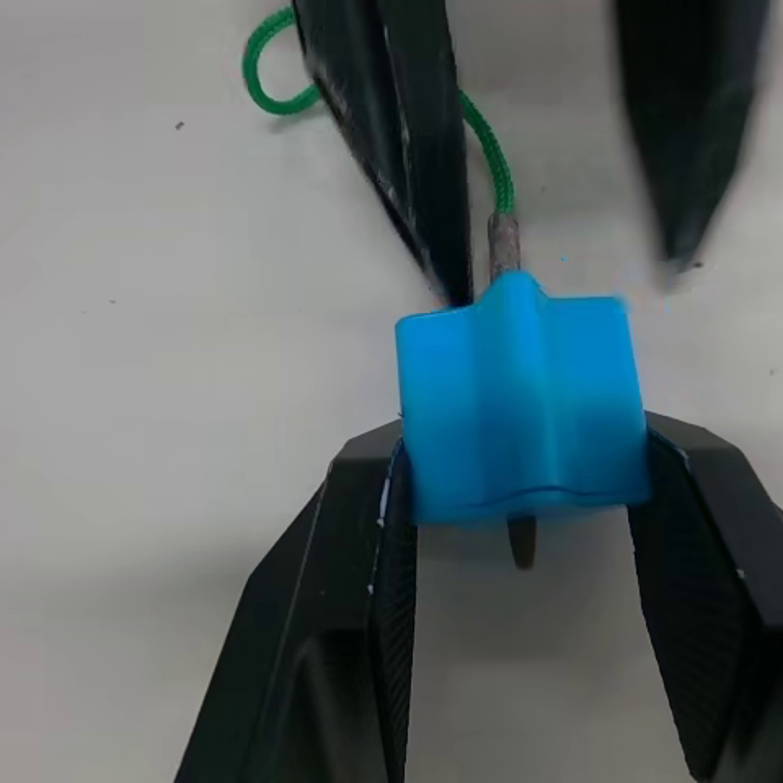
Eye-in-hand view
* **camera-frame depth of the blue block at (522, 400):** 8 centimetres
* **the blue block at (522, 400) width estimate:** 3 centimetres
